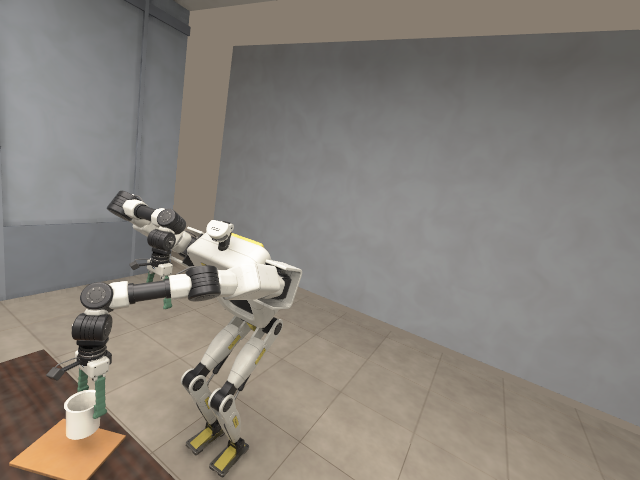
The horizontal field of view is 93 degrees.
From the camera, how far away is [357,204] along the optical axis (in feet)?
12.79

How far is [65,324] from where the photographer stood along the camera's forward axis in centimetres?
263.5

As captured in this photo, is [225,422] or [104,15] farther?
[104,15]

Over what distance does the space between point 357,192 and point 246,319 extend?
262.3 centimetres

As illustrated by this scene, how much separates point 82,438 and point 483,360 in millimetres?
3577

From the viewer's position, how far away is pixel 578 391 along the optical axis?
2.94 meters

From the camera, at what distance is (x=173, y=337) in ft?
9.00

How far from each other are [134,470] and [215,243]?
0.85 meters

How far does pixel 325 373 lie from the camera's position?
8.692 feet

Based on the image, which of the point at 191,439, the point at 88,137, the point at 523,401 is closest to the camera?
the point at 191,439

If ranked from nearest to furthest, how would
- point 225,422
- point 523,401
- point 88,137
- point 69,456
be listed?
1. point 69,456
2. point 225,422
3. point 523,401
4. point 88,137

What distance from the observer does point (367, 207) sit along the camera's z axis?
383.4cm

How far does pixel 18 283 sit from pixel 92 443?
114.36 inches

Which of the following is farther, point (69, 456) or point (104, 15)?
point (104, 15)

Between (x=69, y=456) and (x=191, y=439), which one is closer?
(x=69, y=456)

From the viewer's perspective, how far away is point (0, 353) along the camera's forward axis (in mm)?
2183

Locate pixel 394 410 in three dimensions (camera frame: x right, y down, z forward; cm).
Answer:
(58.1, 132.9, 236.7)

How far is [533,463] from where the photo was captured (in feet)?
6.95

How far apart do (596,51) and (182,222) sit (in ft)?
12.00

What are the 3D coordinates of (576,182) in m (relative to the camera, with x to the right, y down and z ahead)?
(2.369, -0.531, 2.805)

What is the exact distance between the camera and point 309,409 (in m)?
2.21

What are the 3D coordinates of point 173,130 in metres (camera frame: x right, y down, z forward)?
(-1.832, -1.369, 3.797)

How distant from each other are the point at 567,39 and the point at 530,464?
3514mm
